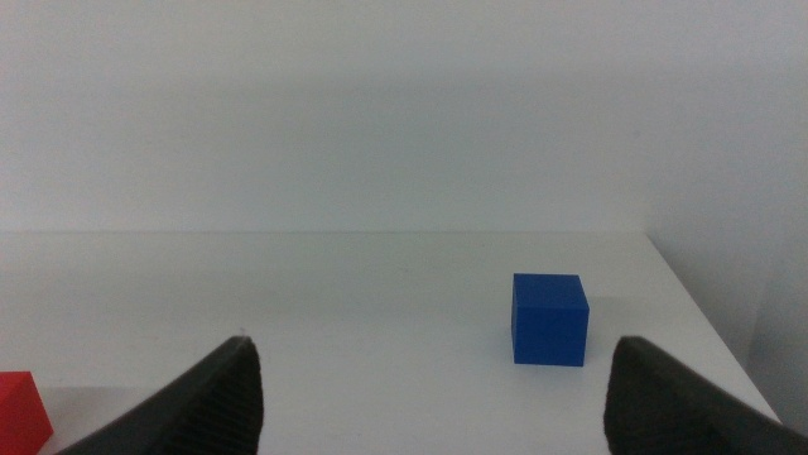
**What advance is still needed to bring the fingertips level with the red cube at column 27, row 430 (inches)? Round it. Number only.**
7

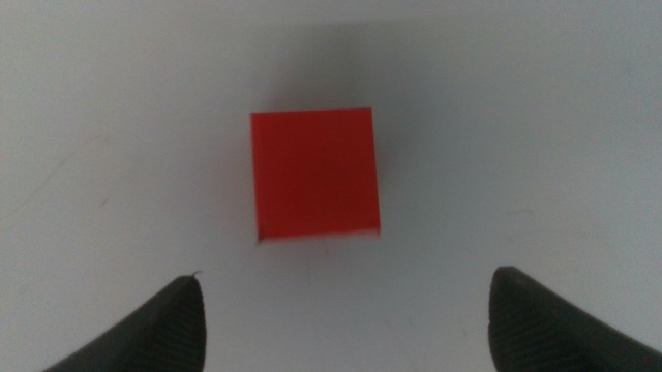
**What advance is still needed to bring the fingertips level with the red cube (inches)? Round it. Number only.**
3

